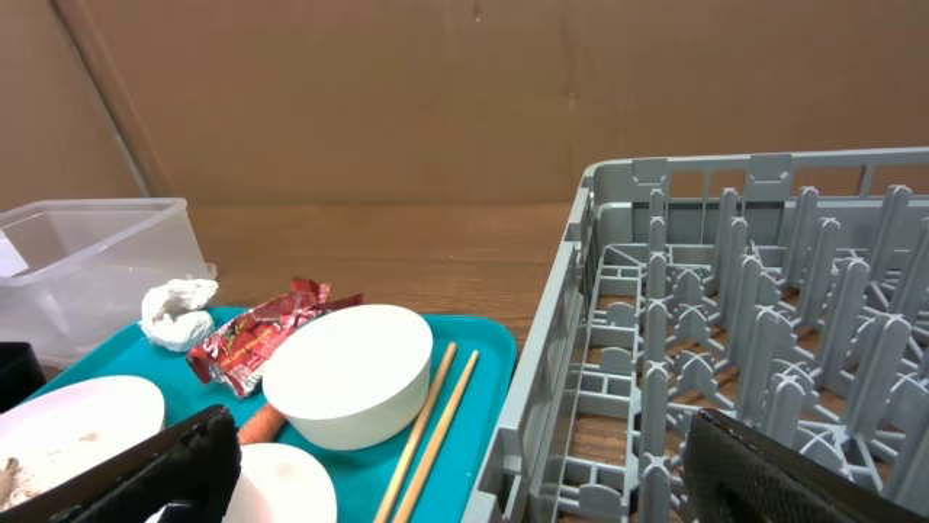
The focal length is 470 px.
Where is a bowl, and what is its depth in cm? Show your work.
Location: (346, 375)
Endpoints: (298, 430), (414, 314)
Size in the image = sqrt((414 - 298)^2 + (430 - 314)^2) = 164 px
Actual size: about 11.2 cm
Distance = focal length * actual size / size in the image = 470 * 11.2 / 164 = 32.1 cm
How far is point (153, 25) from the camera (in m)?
0.726
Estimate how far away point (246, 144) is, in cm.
77.8
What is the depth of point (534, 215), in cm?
60.8
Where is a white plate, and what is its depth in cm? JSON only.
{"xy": [95, 416], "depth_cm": 37.7}
